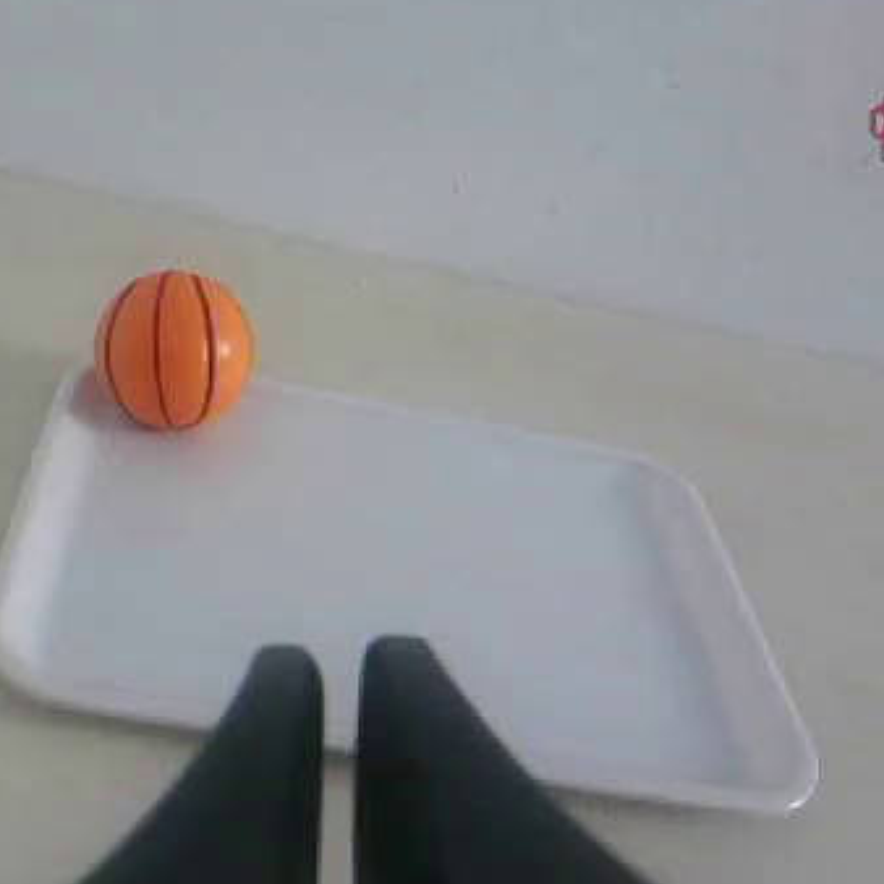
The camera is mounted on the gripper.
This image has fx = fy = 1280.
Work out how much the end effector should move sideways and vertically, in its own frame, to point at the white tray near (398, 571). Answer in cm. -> Right by 1.9 cm, down by 12.8 cm
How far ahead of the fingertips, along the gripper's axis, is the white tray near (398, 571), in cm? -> 30.9 cm
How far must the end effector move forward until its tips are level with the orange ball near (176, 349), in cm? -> 35.3 cm
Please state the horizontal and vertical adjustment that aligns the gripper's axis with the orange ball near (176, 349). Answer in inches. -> Left by 2.4 in, down by 2.3 in
